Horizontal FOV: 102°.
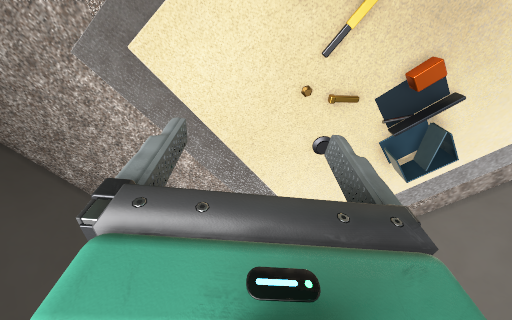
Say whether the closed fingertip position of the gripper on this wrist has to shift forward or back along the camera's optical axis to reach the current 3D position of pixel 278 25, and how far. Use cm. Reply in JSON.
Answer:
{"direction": "forward", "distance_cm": 18.2}

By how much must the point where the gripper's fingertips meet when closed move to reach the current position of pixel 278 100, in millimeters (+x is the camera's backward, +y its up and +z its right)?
(-256, 102, 43)

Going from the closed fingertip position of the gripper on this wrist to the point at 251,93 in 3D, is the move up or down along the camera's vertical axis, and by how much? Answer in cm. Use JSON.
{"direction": "up", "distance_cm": 11.4}

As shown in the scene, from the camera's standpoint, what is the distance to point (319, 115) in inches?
17.26

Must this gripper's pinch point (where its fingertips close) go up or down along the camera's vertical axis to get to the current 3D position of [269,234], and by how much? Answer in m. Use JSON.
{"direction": "down", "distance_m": 0.041}

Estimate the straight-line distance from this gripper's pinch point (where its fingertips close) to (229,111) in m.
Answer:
0.287

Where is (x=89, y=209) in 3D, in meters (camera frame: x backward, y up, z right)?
(-0.077, -0.018, -0.061)

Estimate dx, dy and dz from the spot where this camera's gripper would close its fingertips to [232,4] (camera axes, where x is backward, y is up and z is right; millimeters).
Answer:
(-166, 228, -40)

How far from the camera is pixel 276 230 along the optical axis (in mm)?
68

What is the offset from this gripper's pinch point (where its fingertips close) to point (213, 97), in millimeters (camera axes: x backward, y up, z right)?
(-252, 107, -87)

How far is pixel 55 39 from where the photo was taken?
0.970 meters

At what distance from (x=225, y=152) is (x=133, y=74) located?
23.9 centimetres

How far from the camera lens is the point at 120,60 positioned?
1.257 ft

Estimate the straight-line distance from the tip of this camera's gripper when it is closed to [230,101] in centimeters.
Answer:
28.1

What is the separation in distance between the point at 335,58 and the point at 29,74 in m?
1.484

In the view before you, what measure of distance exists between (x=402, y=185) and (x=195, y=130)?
549mm

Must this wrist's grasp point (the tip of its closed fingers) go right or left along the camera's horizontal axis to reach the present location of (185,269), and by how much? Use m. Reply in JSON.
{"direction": "left", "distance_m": 0.021}

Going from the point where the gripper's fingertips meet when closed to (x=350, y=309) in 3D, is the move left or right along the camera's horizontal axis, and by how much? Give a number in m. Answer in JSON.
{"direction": "right", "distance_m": 0.020}

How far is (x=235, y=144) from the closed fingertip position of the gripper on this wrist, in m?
0.319

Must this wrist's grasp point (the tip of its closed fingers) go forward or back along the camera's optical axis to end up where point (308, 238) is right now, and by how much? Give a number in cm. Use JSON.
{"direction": "back", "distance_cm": 9.7}
